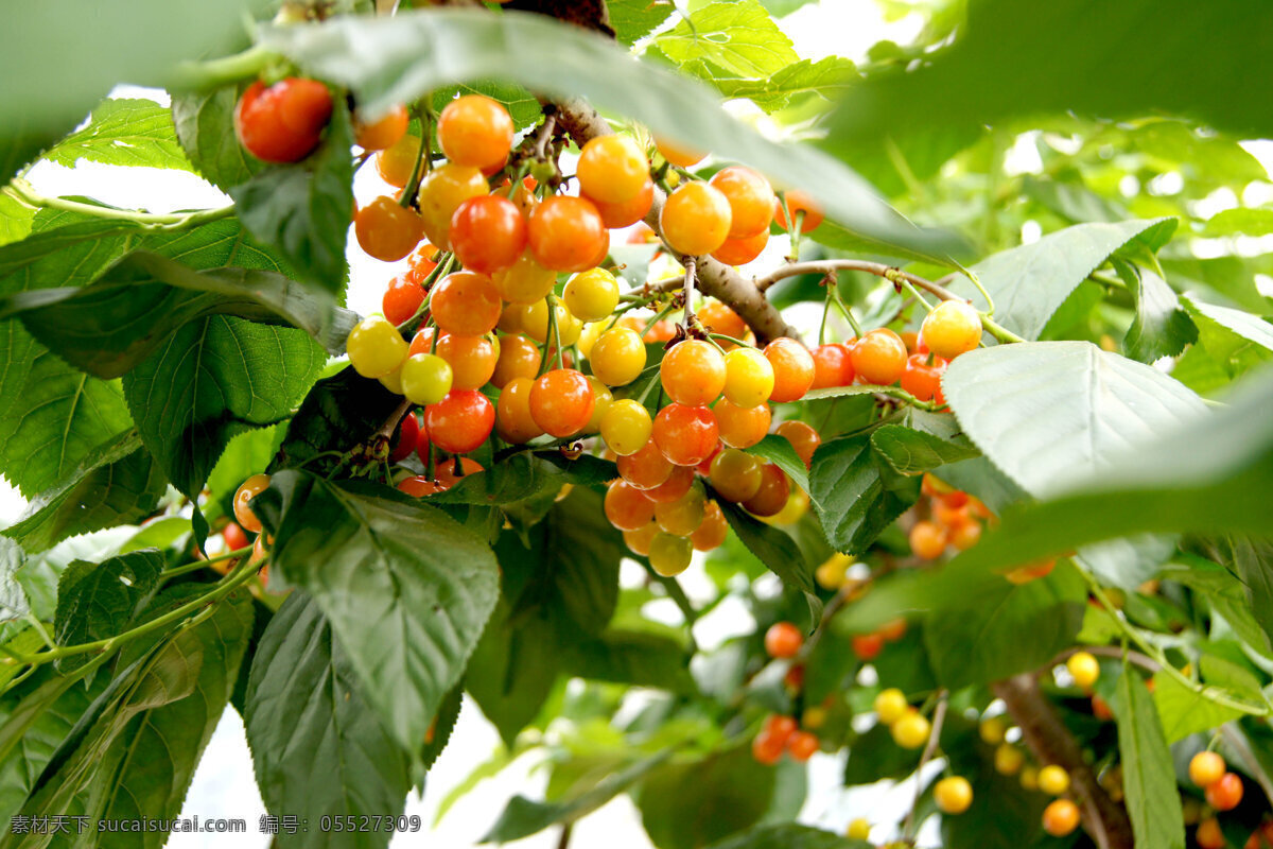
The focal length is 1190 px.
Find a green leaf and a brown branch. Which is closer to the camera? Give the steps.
Green leaf: at (587, 75), depth ≈ 17.5 cm
Brown branch: at (707, 266), depth ≈ 32.4 cm
Compare the depths: 17.5 < 32.4
Closer to the camera: green leaf
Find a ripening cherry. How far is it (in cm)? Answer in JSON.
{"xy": [282, 119], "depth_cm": 22.5}
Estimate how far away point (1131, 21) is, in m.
0.140
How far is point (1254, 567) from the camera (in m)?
0.298
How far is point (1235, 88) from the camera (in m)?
0.141
